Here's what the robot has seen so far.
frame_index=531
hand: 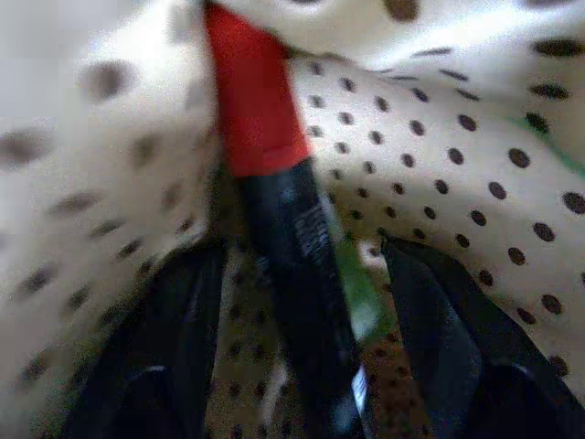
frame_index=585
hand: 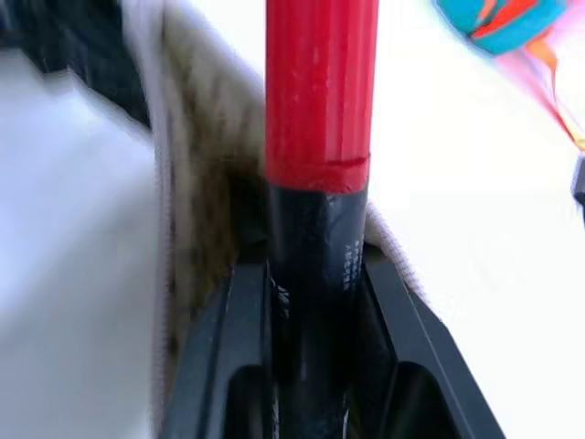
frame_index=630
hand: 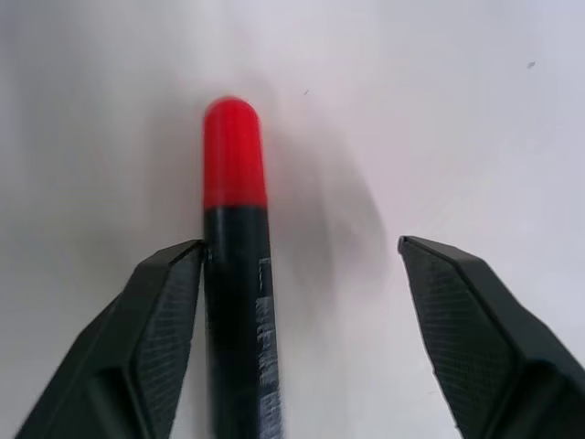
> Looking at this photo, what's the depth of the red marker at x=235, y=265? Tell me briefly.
9.1 centimetres, roughly.
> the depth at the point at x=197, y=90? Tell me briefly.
It's roughly 11.2 centimetres from the lens.
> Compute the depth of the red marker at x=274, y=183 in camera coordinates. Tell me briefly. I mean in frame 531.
Close to 8.1 centimetres.
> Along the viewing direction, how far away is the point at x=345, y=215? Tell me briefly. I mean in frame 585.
Its depth is about 6.5 centimetres.
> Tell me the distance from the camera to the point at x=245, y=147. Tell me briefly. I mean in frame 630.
Estimated at 10.0 centimetres.
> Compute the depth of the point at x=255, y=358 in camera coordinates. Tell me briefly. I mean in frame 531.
That's 10.9 centimetres.
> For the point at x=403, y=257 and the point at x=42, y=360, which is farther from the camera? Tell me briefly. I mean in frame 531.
The point at x=403, y=257 lies farther out.
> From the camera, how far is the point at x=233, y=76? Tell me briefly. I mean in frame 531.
The depth is 7.2 centimetres.
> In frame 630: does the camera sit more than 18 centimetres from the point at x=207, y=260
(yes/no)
No
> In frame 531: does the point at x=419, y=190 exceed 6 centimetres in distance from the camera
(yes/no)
Yes
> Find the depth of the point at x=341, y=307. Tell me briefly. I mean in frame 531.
9.3 centimetres.
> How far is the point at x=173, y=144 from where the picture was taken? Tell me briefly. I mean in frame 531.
6.5 centimetres from the camera.
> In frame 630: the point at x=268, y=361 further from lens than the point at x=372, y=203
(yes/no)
No
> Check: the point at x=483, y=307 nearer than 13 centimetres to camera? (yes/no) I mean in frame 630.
Yes
